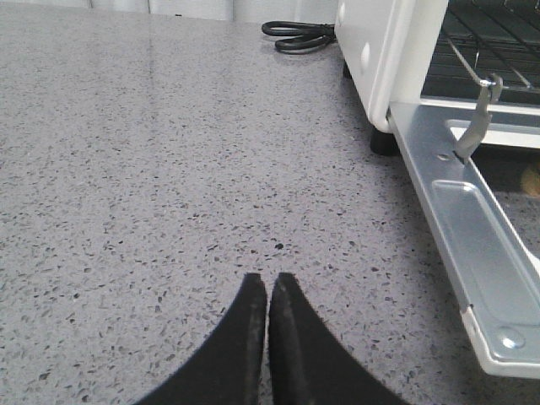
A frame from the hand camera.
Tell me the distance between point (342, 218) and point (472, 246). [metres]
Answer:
0.075 m or so.
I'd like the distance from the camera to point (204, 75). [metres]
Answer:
Somewhere near 0.377 m.
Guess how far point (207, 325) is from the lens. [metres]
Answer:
The depth is 0.159 m.
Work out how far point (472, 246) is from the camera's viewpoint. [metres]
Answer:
0.153 m from the camera.
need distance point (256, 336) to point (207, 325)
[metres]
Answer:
~0.085 m
